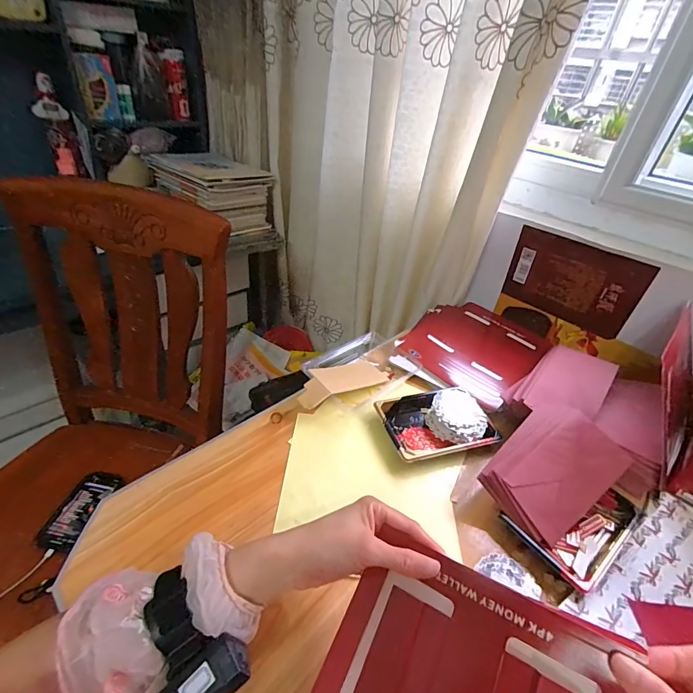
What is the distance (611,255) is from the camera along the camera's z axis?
671mm

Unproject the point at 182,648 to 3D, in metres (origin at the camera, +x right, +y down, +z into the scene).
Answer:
(-0.127, 0.233, 0.295)

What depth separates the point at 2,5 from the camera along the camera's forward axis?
2.730ft

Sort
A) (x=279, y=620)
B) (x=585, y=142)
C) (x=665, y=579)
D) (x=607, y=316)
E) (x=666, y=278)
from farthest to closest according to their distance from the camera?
(x=585, y=142) > (x=607, y=316) > (x=666, y=278) > (x=665, y=579) > (x=279, y=620)

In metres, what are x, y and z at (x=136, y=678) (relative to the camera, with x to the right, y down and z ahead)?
(-0.160, 0.253, 0.292)

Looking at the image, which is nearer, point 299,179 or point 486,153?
point 486,153

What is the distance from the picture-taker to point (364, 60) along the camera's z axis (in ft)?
2.547

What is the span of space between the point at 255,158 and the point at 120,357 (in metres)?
0.698

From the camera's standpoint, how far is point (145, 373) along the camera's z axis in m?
0.917

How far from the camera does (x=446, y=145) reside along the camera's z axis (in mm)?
715

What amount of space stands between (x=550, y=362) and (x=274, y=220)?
2.831ft

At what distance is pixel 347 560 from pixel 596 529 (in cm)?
34.3

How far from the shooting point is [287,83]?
994mm

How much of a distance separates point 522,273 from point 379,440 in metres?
0.487

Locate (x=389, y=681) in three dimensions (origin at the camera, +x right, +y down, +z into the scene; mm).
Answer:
(32, 255, 290)

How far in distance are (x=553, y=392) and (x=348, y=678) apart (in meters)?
0.449

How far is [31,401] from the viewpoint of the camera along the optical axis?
4.361 feet

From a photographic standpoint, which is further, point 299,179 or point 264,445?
point 299,179

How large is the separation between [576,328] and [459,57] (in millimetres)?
538

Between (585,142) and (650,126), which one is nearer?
(650,126)

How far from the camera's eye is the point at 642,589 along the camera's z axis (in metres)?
0.415

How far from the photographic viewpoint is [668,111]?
0.615 meters

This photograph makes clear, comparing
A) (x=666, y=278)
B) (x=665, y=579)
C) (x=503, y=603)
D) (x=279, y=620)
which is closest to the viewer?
(x=503, y=603)
